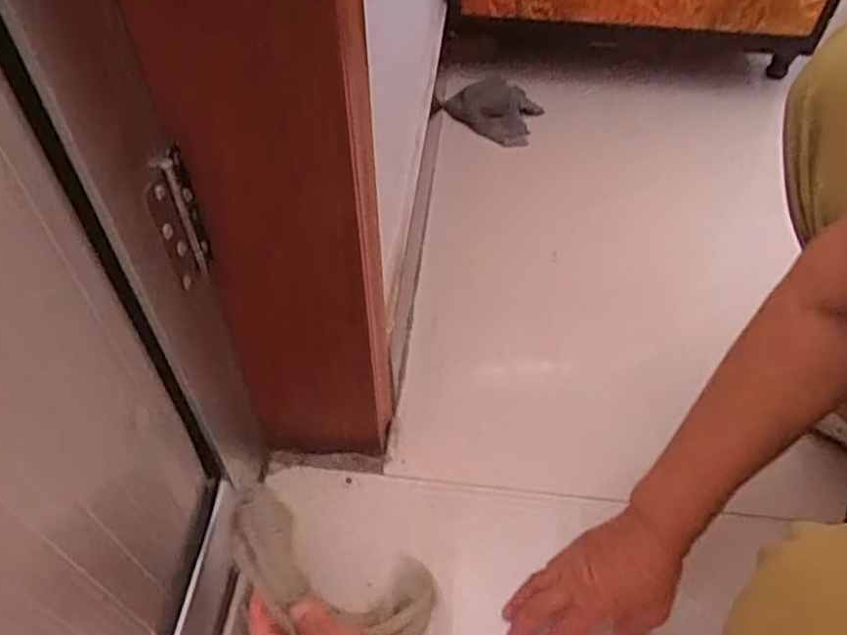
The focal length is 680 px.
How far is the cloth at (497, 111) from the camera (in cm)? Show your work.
Edges: (447, 98), (527, 144)
Physical span ≈ 14.3 cm
Apparent span = sqrt((527 - 447)^2 + (144 - 98)^2) = 92 px
Depth = focal length * physical span / apparent span = 680 * 14.3 / 92 = 105.7 cm
